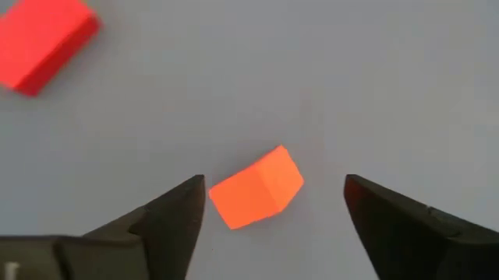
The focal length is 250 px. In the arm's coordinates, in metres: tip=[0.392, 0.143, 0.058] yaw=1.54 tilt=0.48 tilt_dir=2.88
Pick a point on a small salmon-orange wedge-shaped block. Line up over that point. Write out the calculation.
Small salmon-orange wedge-shaped block: pixel (256, 189)
Where the gripper would land: (263, 181)
Gap right in the picture ≈ -0.004 m
Gap up in the picture ≈ -0.005 m
Picture right, in the arm's axes = (cos(yaw), sin(yaw)) = (cos(1.54), sin(1.54)) = (0.031, 1.000)
Picture up, in the arm's axes = (-sin(yaw), cos(yaw)) = (-1.000, 0.031)
Move = gap right · picture right + gap up · picture up = -0.004 · (0.031, 1.000) + (-0.005) · (-1.000, 0.031) = (0.005, -0.004) m
Goal = tip + move = (0.392, 0.143) + (0.005, -0.004) = (0.397, 0.139) m
Distance to move = √(0.005² + (-0.004)²) = 0.006 m
Lined up to begin with (within 0.02 m)? 0.006 < 0.02, so yes
